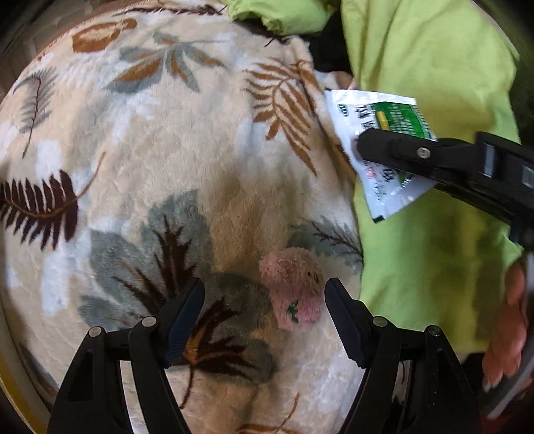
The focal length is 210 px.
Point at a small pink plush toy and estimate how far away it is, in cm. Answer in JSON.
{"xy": [295, 290], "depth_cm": 12.3}
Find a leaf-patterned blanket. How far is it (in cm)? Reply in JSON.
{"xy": [167, 160], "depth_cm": 13.9}
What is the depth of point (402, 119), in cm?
8.9
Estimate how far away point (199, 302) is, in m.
0.10
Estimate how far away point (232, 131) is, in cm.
16.2
